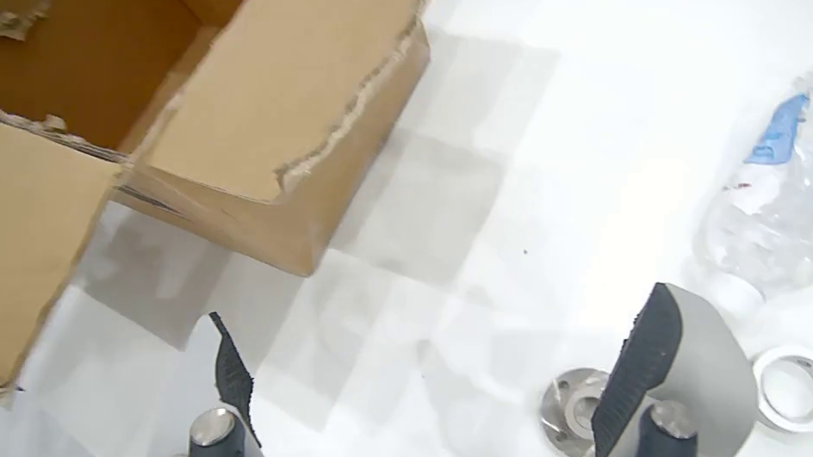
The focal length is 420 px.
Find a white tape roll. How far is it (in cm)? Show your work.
Pixel: (793, 381)
Edges: (788, 345), (802, 432)
Size in the image = √((802 − 788)² + (432 − 345)²) = 88 px
True size ≈ 4.7 cm
Distance from the camera = focal length × true size / size in the image = 420 × 4.7 / 88 = 22.4 cm
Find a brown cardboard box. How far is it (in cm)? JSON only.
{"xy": [184, 43], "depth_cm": 46.7}
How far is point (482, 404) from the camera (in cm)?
27.6
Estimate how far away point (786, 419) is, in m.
0.219
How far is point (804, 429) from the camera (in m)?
0.213
